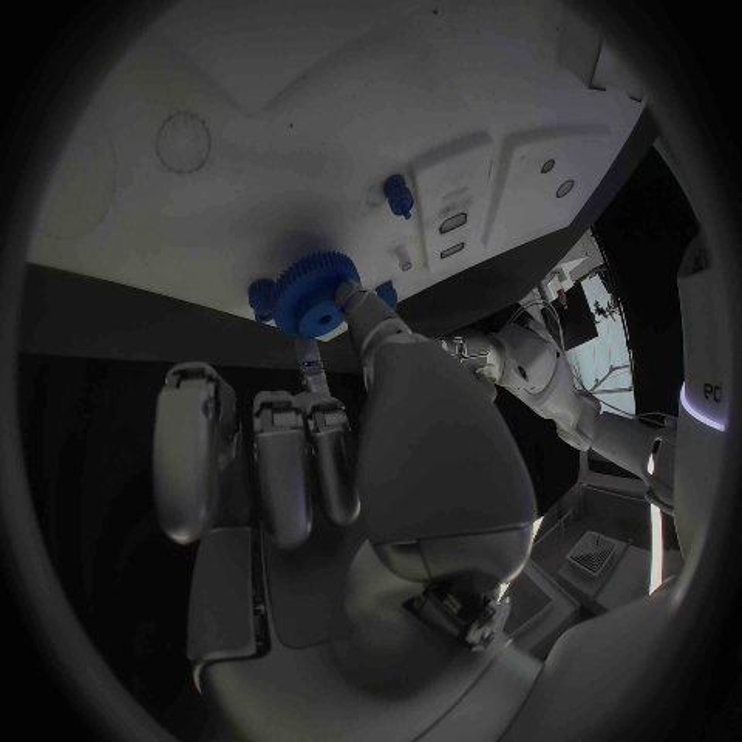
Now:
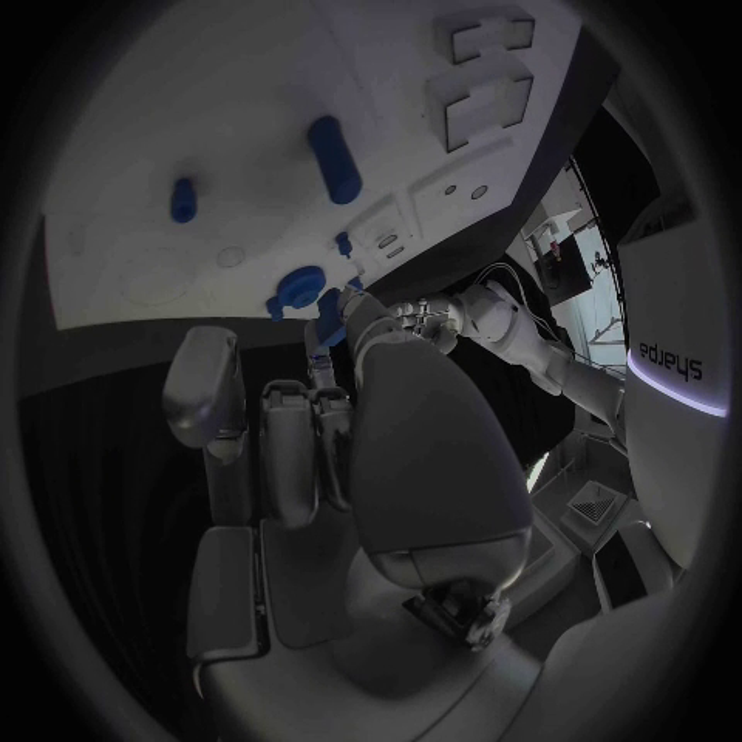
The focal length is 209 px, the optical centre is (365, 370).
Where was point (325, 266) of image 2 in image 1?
[354, 242]
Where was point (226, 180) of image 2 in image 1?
out of view
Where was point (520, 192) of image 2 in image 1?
[579, 212]
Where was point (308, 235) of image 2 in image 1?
[345, 148]
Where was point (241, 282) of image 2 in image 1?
[204, 221]
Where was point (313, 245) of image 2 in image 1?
[348, 178]
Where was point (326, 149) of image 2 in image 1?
out of view
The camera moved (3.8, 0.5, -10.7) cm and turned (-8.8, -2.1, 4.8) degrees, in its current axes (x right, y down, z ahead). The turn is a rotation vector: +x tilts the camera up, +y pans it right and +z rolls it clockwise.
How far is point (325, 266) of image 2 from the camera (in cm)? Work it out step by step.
Match in image 1: (354, 242)
Lens distortion: too large to triangulate
Depth by eye ≈ 23.5 cm
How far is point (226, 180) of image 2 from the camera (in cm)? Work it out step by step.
Match in image 1: out of view, so can't triangulate
Depth by eye ≈ 7.5 cm
